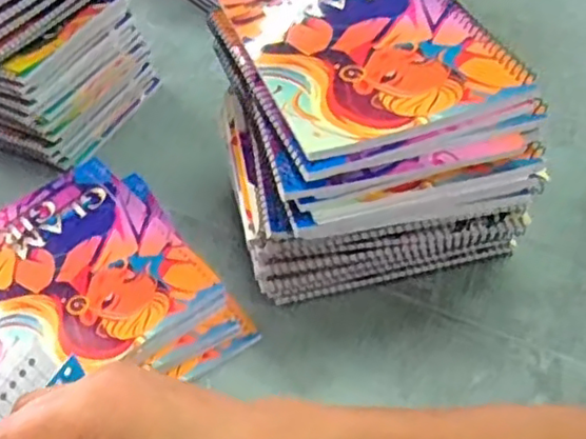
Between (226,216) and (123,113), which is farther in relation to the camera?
(123,113)

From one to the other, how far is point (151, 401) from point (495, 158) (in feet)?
0.867

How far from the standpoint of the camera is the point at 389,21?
471 millimetres

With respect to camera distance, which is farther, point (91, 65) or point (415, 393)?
point (91, 65)

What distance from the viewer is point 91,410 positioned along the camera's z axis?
0.237 meters

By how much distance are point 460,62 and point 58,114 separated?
38.1cm

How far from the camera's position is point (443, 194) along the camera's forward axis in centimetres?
42.0

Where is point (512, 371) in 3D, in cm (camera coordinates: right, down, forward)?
(15.6, 10.9, 49.8)

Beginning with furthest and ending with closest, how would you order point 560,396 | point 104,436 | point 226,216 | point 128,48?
point 128,48 > point 226,216 > point 560,396 > point 104,436

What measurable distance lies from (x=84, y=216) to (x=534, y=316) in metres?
0.369

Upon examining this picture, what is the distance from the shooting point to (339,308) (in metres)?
0.532

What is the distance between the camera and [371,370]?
49.9 cm

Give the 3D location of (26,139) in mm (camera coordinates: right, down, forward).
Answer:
(-252, -76, 637)

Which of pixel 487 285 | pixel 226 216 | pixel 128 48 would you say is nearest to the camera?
pixel 487 285

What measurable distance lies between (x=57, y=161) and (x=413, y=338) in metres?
0.374

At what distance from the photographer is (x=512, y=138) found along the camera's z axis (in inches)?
16.38

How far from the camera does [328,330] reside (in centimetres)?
52.0

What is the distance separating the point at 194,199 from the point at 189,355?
17.1cm

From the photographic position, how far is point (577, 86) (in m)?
0.765

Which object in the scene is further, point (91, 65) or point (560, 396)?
point (91, 65)

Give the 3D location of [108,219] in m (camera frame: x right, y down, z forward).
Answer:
(-0.153, 0.000, 0.560)

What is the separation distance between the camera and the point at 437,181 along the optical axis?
0.421m

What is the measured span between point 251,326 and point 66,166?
0.884ft
